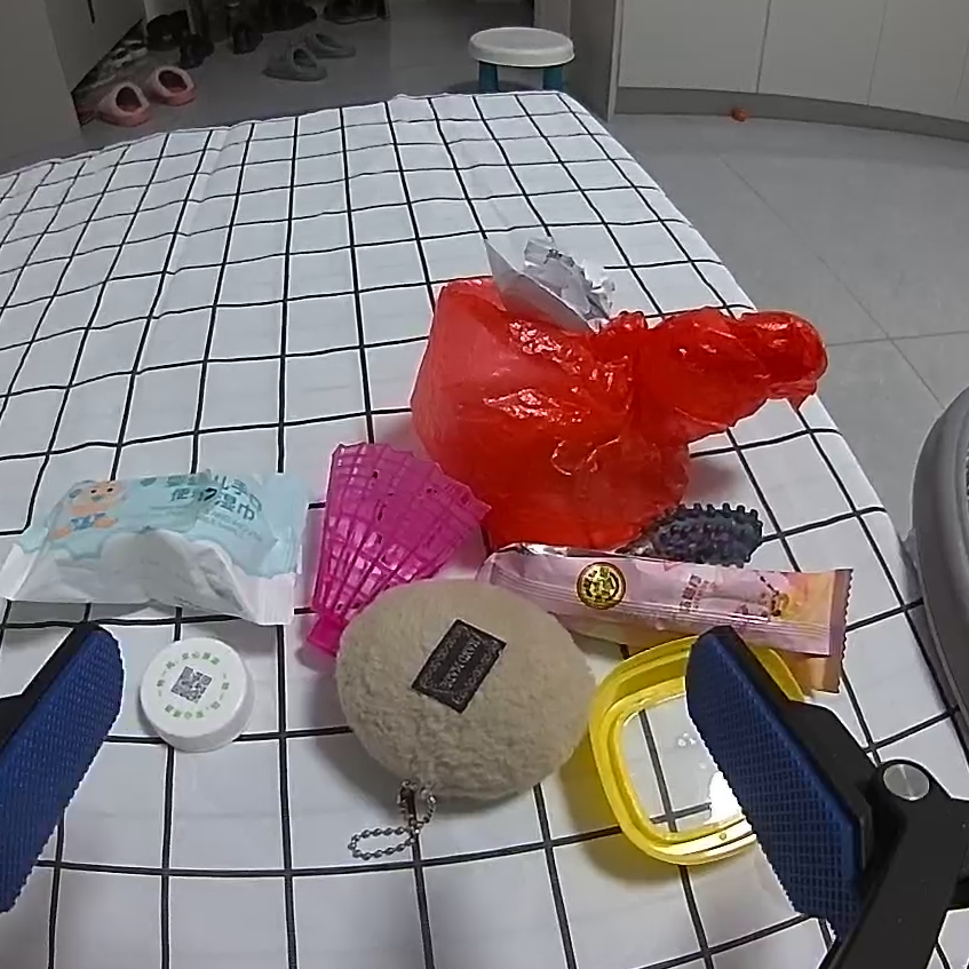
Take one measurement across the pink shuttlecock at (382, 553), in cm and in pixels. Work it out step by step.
Real size ~ 4.8 cm
Edge pixels: (317, 545), (457, 563)
Apparent size = sqrt((457 - 317)**2 + (563 - 545)**2) = 141 px
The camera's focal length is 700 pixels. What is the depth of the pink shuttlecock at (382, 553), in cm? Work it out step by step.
Depth = focal length * real size / apparent size = 700 * 4.8 / 141 = 23.8 cm
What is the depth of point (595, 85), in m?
1.619
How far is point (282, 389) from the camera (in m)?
0.323
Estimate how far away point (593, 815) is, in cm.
18.5
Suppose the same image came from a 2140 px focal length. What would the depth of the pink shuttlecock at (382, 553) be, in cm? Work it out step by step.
Depth = focal length * real size / apparent size = 2140 * 4.8 / 141 = 72.9 cm
